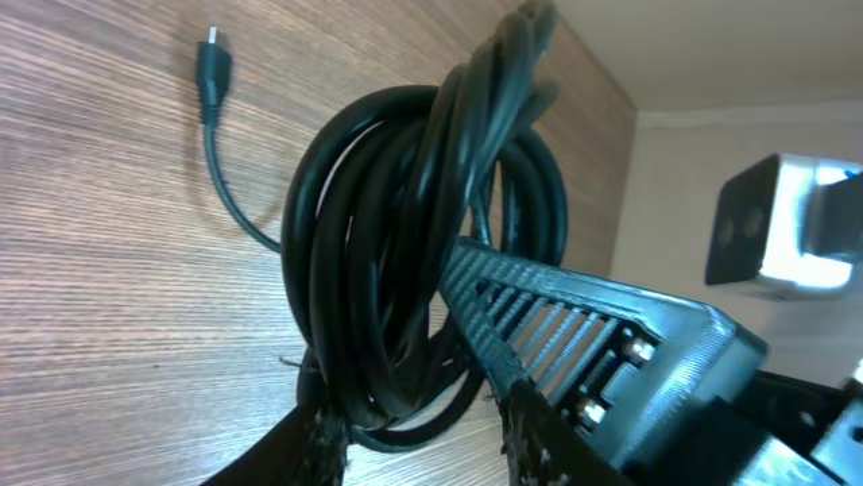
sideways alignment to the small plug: 12.3 cm to the left
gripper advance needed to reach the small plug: 19.4 cm
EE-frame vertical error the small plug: 5.8 cm up
